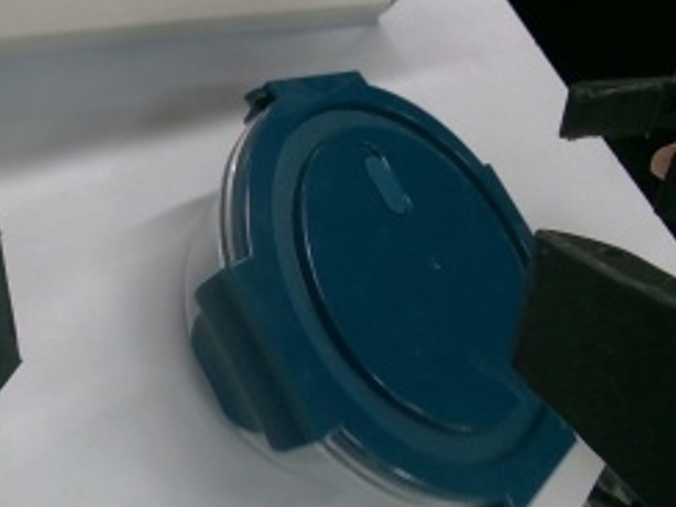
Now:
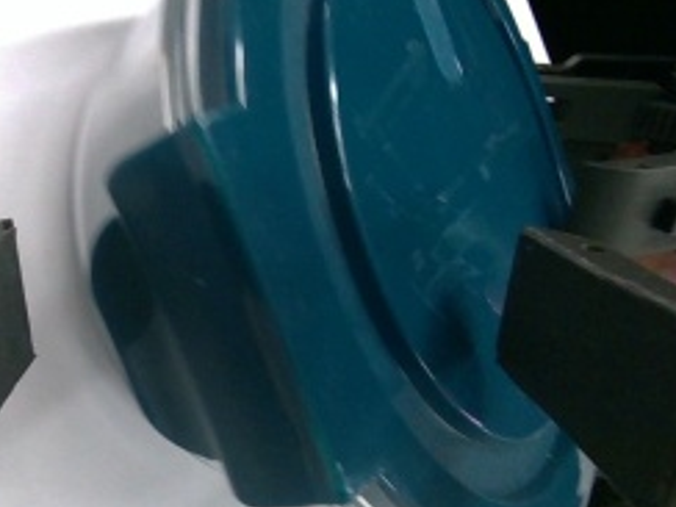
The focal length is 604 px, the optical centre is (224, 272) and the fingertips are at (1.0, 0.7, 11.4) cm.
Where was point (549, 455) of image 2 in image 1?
[511, 447]
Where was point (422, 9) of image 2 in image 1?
[374, 174]
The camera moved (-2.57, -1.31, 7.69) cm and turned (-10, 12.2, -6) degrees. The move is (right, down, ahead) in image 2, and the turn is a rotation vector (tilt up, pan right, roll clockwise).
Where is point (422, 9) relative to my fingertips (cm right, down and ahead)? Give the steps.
In image 1: (374, 174)
Lens distortion: small
Corrected for the turn = (374, 174) rotated by (10, -12.2, 6) degrees = (261, 76)
Shift in x = 261 - 422 = -161 px
Pixels from centre = 261 - 224 = 37 px
Depth = (focal length · move right - pixels from centre · move ahead) / shift = (604 · (-2.57) - 37 · 7.69) / (-161) = (-1552.28 - 284.53) / (-161) = -1836.81 / (-161) = 11.4 cm
Right of the camera = (x - centre x) · depth / focal length = (422 - 224) · 11.4 / 604 = 3.7 cm
Down from the camera = (y - centre y) · depth / focal length = (9 - 272) · 11.4 / 604 = -5.0 cm
Offset = (right, down, depth) - fingertips = (3.7, -5.0, 11.4) - (1.0, 0.7, 11.4) = (2.7, -5.7, 0.0) cm
Is that point where the fingertips would close? no
